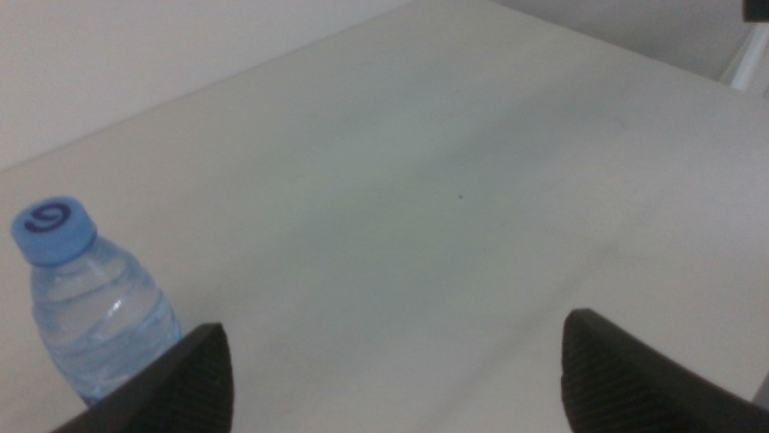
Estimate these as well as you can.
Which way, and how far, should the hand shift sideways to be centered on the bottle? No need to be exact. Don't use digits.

Left: fourteen centimetres.

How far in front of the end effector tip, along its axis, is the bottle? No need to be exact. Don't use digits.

Thirteen centimetres.

